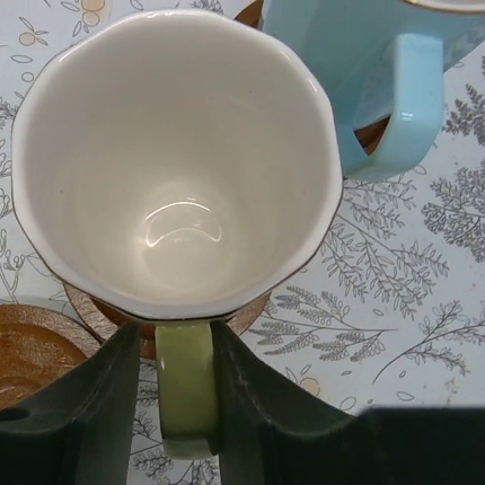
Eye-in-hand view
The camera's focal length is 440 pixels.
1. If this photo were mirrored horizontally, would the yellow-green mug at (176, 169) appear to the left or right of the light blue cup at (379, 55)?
right
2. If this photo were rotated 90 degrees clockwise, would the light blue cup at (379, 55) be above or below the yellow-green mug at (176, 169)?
below
